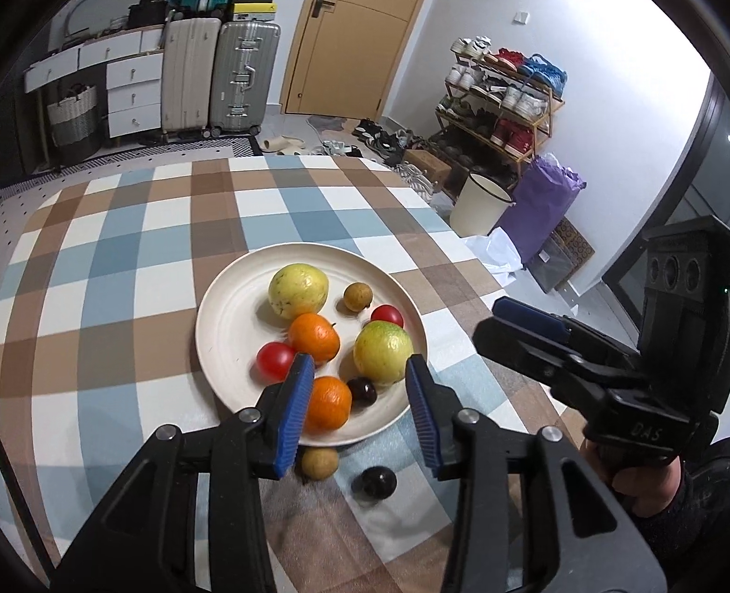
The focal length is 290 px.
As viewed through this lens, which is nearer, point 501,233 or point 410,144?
point 501,233

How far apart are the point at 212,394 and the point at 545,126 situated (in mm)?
1871

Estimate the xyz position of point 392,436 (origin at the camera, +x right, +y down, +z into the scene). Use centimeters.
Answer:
(2.6, 12.8, 24.0)

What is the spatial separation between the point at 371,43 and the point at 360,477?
2.780 meters

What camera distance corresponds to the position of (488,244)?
134.9 centimetres

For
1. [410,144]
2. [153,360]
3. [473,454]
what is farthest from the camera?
[410,144]

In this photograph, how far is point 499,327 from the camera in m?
0.114

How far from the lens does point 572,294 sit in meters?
1.426

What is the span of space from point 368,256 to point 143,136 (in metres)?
1.974

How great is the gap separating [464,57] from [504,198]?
0.994 meters

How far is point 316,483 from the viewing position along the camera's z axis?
0.195 m

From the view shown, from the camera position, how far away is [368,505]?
19.2 cm

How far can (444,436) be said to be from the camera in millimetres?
73

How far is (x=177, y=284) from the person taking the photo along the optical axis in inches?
10.54

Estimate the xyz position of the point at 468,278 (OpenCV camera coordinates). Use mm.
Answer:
(161, -27, 426)

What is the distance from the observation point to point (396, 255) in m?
0.406

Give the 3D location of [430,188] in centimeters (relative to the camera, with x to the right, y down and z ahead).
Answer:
(37.2, -61.3, 152.5)

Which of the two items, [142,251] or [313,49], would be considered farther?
[313,49]

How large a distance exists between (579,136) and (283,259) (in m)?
1.772

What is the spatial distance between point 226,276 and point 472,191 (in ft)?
4.438

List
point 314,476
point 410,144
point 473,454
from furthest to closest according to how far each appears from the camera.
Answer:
1. point 410,144
2. point 314,476
3. point 473,454

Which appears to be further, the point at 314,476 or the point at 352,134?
the point at 352,134

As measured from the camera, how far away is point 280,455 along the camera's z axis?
6.7cm
